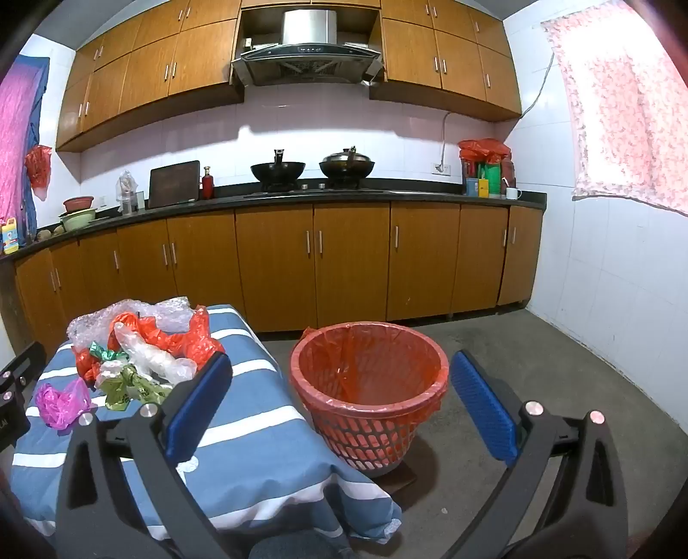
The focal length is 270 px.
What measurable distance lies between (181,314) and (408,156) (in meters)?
1.770

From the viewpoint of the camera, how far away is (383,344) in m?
0.573

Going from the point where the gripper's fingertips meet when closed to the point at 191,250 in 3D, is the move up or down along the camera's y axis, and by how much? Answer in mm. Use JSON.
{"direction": "up", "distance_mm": 185}

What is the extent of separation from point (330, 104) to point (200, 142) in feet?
3.124

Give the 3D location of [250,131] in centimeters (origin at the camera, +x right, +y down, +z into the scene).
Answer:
(-62.2, -101.3, 151.5)

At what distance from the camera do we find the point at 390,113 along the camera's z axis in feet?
5.274

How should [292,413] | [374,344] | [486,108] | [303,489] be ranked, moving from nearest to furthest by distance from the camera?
[303,489]
[292,413]
[374,344]
[486,108]

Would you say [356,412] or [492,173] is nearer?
[356,412]

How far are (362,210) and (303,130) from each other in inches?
32.70

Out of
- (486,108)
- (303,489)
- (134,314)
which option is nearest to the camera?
(303,489)

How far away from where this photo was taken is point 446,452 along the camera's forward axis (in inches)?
27.20

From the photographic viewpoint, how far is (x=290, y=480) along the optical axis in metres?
0.225

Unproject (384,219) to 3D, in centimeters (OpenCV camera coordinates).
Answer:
(20.8, -29.8, 127.1)

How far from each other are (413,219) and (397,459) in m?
1.115

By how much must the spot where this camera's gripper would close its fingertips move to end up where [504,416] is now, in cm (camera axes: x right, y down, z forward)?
(5.4, 1.0, -6.1)

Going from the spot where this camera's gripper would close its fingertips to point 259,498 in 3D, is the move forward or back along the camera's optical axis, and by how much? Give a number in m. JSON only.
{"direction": "forward", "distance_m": 0.069}

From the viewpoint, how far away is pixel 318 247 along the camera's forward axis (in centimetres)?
126.9

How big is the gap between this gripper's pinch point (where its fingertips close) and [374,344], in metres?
0.467

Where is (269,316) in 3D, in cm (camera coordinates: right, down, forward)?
(-38.3, 18.8, 134.6)

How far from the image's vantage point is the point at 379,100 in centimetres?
156.8

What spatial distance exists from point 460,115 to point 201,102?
75.60 inches

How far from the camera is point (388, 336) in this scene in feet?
1.855

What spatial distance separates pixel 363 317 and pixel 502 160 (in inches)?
60.39

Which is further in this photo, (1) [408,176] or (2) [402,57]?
(1) [408,176]

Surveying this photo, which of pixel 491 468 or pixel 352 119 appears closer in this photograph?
pixel 491 468

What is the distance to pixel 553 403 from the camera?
76.6cm

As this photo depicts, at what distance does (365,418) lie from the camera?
32.9cm
